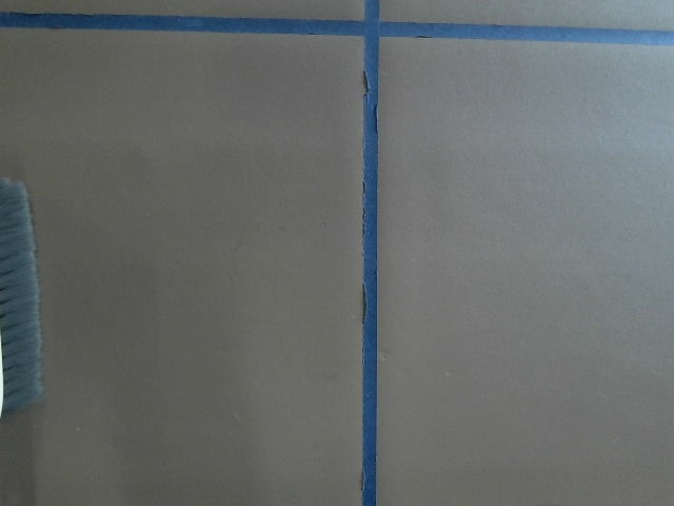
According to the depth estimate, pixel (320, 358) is 34 cm from the camera.
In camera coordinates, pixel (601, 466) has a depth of 36 cm.
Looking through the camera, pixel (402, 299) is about 34 cm away.
